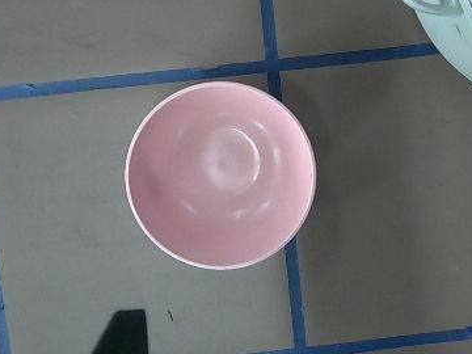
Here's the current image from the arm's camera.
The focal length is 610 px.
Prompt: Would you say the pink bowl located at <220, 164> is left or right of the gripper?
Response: Left

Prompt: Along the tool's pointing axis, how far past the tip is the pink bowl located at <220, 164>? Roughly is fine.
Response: ~31 centimetres

